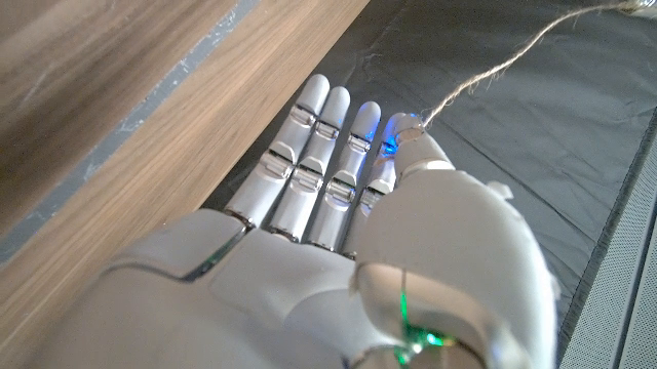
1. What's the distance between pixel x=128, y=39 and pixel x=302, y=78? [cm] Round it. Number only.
37
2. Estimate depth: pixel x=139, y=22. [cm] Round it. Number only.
16
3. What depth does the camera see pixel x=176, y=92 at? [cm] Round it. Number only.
23
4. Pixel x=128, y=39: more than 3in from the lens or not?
yes
